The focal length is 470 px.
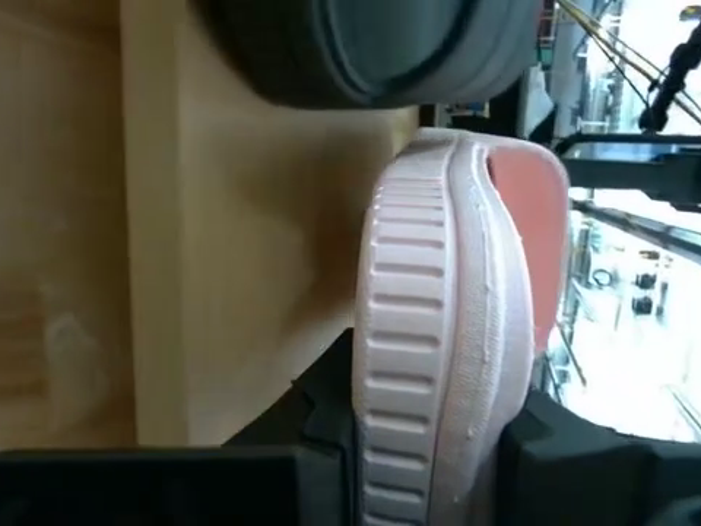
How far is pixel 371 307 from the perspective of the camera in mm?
66

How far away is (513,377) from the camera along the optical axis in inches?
2.56

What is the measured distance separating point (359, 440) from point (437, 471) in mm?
11

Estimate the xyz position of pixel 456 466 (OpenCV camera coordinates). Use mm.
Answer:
(15, 28, 65)

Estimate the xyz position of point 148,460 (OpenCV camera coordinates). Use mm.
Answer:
(-15, 14, 34)

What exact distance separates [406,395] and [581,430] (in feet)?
0.076

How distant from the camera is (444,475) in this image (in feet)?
0.213

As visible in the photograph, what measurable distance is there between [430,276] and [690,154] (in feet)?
2.437

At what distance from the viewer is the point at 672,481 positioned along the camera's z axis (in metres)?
0.035

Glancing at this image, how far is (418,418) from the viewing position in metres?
0.065

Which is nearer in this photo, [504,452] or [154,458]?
[154,458]

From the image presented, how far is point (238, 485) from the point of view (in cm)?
3.5

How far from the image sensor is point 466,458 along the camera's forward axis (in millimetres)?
64

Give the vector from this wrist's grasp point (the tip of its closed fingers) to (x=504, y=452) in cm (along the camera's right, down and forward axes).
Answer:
(0.9, 0.5, -4.8)

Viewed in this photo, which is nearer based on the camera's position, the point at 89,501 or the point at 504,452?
the point at 89,501

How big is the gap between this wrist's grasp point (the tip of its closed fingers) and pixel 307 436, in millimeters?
52

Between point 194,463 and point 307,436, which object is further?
point 307,436

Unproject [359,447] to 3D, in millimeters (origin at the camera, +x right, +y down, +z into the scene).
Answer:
(1, 26, 66)

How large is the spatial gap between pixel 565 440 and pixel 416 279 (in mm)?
28

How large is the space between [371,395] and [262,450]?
0.032 m

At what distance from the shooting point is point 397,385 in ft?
0.211

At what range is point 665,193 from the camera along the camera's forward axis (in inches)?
25.29

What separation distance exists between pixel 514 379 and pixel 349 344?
36mm
